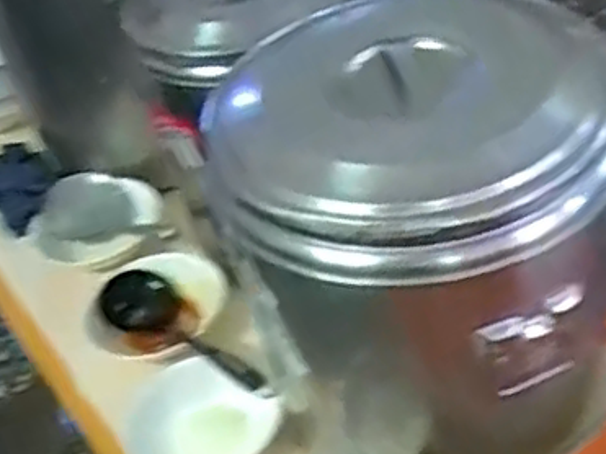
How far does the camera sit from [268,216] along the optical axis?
72.9cm

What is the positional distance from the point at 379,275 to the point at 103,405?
594mm

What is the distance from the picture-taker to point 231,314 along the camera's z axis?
44.25 inches

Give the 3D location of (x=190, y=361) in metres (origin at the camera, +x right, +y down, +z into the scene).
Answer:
(-0.128, 0.157, 1.109)

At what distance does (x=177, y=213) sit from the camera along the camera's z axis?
1349mm

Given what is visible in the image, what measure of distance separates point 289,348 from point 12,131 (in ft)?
2.73

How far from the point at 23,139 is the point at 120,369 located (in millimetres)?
507

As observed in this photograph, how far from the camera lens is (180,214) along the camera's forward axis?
134.9 centimetres

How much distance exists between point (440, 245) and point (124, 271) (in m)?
0.63

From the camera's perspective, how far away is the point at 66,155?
1.49m

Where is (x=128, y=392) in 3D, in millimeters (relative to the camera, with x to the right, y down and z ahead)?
(-208, 201, 1167)

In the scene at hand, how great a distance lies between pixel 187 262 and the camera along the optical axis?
48.17 inches

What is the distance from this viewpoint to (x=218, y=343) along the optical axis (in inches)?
44.48

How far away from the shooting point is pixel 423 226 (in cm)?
68.6

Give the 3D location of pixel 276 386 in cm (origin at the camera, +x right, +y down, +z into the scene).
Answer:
(-2.6, 17.1, 100.8)

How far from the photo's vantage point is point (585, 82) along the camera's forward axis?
729mm
